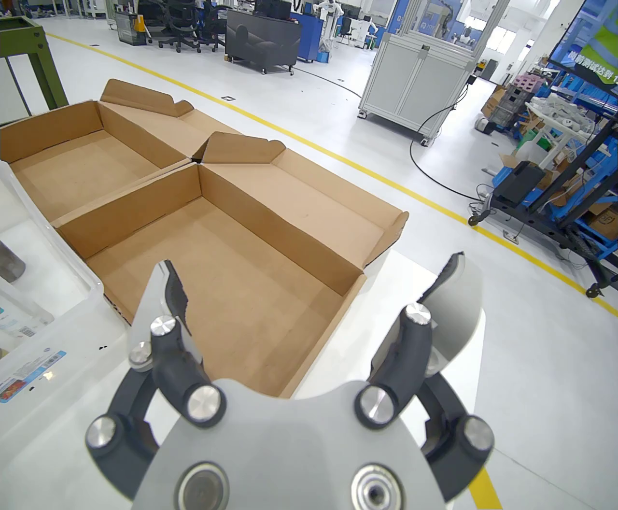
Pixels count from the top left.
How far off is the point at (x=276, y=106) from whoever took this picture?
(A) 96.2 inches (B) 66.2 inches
(A) 96.2 inches
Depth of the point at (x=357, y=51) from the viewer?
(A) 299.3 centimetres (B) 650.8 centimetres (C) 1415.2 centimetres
(B) 650.8 centimetres
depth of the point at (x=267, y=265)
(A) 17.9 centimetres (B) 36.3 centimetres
(B) 36.3 centimetres
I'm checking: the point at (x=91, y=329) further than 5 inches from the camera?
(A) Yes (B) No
(A) Yes
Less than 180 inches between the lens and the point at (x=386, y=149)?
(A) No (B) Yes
(B) Yes
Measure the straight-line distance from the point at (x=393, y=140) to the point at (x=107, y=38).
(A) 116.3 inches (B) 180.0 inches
(B) 180.0 inches
